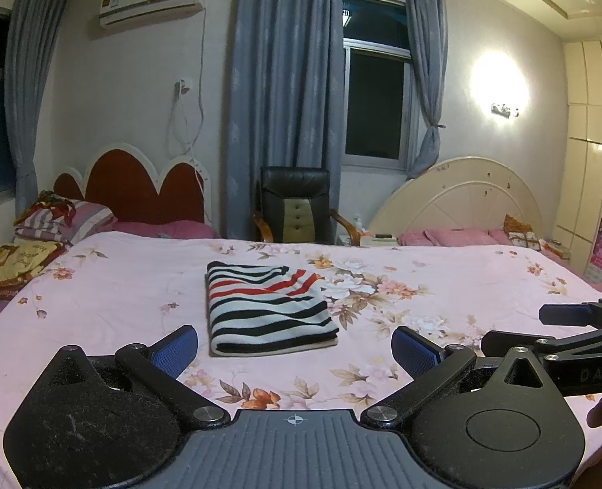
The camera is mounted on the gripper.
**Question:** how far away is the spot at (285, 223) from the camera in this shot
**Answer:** The spot at (285, 223) has a depth from the camera of 5.9 feet.

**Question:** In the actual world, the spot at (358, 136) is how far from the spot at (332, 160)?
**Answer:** The direct distance between the spot at (358, 136) and the spot at (332, 160) works out to 1.1 feet.

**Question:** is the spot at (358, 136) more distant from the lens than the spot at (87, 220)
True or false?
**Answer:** True

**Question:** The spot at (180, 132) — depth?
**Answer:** The z-distance from the camera to the spot at (180, 132) is 6.0 feet.

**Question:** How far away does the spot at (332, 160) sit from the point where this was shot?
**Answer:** The camera's distance to the spot at (332, 160) comes out to 6.2 feet.

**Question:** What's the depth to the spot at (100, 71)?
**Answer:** Looking through the camera, the spot at (100, 71) is about 5.1 feet away.

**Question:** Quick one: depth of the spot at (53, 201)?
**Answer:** The distance between the lens and the spot at (53, 201) is 4.6 feet.

